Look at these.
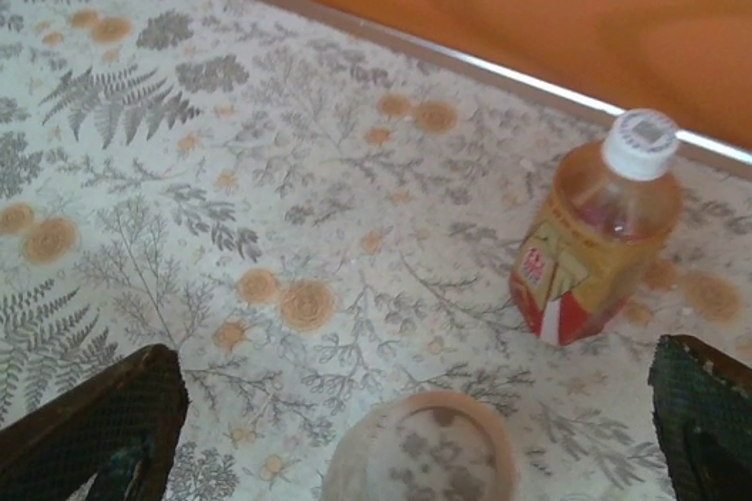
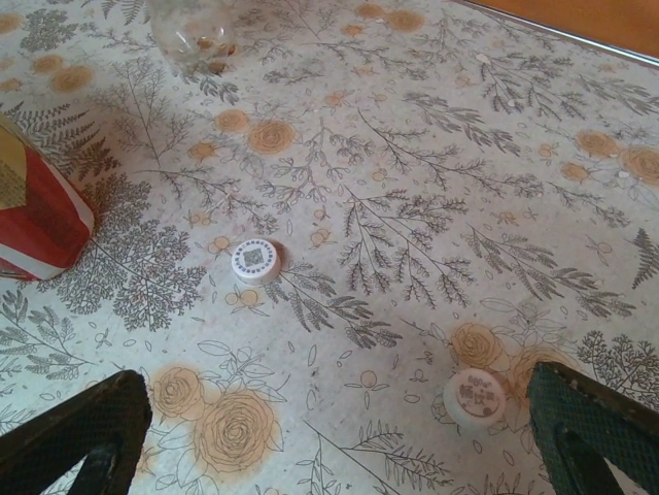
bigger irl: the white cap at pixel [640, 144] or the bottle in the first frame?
the bottle
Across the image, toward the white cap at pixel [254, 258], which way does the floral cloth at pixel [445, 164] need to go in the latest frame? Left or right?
left
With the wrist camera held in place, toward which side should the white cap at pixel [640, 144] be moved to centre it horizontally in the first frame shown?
left
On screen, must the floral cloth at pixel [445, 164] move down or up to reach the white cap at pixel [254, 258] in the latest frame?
down
